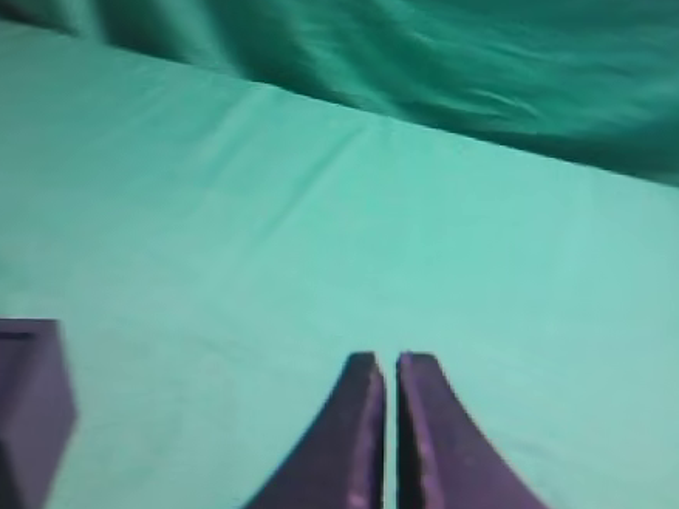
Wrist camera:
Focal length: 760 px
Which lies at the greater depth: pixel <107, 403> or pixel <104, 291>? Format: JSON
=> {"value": "pixel <104, 291>"}
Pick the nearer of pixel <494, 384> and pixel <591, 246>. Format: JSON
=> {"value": "pixel <494, 384>"}
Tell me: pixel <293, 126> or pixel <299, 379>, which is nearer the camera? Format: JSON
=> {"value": "pixel <299, 379>"}
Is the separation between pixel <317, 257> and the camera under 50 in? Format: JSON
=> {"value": true}
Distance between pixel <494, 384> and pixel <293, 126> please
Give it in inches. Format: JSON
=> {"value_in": 14.8}
